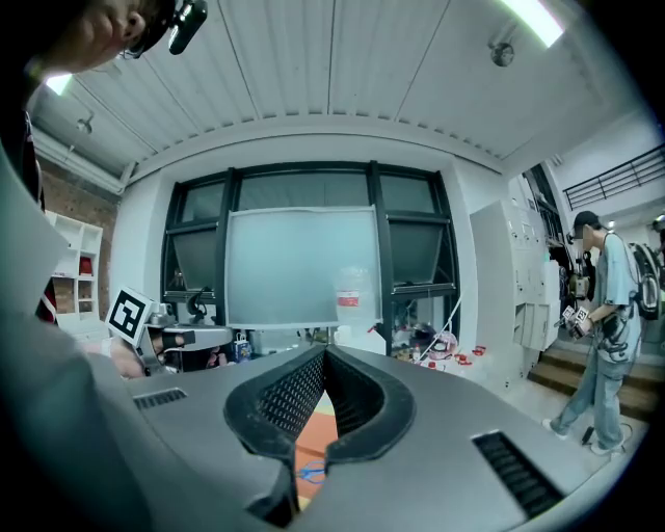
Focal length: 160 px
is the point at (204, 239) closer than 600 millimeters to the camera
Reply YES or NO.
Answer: NO
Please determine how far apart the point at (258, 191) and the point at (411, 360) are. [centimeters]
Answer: I'd say 238.1 centimeters.
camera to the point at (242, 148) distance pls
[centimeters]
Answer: About 124.8 centimeters.
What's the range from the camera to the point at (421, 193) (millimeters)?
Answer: I'd estimate 1769 millimeters.
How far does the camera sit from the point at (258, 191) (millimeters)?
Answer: The camera is 1623 millimeters from the point at (258, 191).
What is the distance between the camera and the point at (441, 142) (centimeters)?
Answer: Roughly 131.1 centimeters from the viewpoint.
